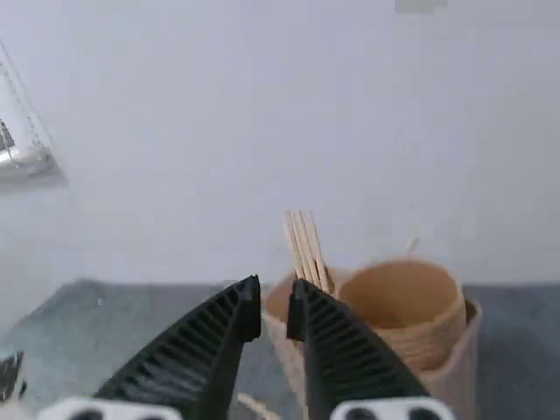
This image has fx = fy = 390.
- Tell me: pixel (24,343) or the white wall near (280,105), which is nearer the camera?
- the white wall near (280,105)
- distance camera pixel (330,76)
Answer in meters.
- approximately 0.440 metres
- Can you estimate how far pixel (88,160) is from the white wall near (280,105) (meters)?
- approximately 0.326 metres
